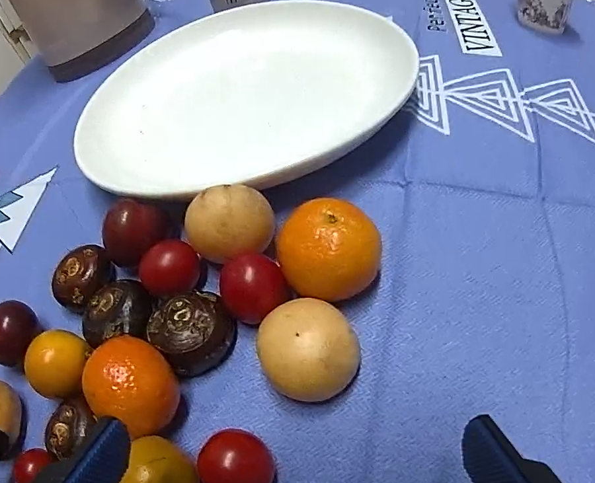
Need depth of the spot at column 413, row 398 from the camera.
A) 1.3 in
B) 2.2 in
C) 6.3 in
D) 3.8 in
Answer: C
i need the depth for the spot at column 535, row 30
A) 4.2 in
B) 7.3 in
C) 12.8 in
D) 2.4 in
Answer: C
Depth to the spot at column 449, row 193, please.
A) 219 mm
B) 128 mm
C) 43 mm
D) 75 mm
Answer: A
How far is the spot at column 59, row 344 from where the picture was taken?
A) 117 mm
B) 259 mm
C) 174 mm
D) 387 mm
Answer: C
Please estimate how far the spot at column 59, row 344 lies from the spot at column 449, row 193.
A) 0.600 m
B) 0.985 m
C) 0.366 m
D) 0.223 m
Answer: D
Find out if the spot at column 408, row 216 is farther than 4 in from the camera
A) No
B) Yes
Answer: B
